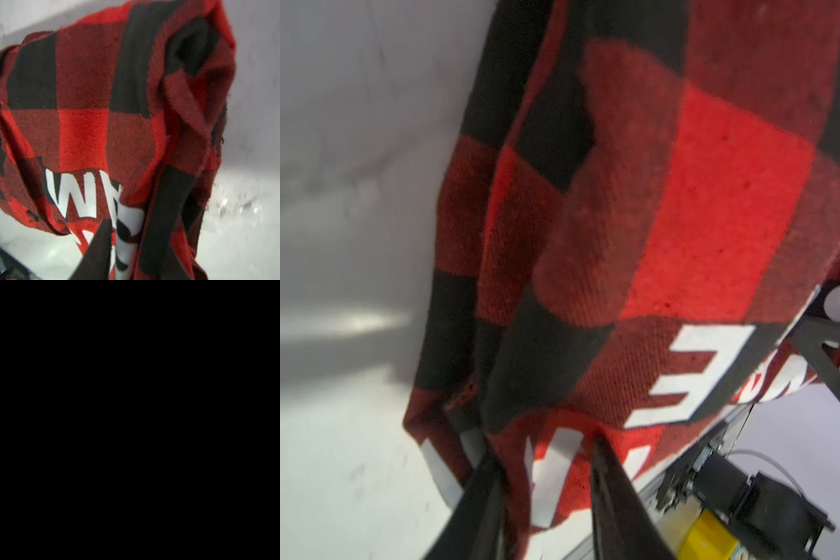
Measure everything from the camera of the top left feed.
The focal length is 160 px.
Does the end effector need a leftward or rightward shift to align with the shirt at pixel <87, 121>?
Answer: Left.
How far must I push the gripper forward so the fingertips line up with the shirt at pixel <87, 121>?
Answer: 1.9 cm.
